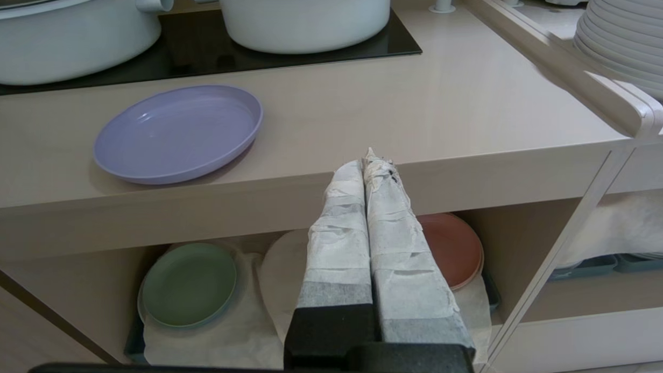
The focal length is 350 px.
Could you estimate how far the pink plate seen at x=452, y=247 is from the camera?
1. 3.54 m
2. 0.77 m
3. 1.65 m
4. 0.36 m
2
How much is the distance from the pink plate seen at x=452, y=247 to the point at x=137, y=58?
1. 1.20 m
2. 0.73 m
2
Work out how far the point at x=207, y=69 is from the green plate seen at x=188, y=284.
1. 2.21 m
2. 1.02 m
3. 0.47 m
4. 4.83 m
3
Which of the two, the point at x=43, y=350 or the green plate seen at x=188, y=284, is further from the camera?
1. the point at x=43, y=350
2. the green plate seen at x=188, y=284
2
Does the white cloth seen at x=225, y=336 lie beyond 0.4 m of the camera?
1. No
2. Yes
2
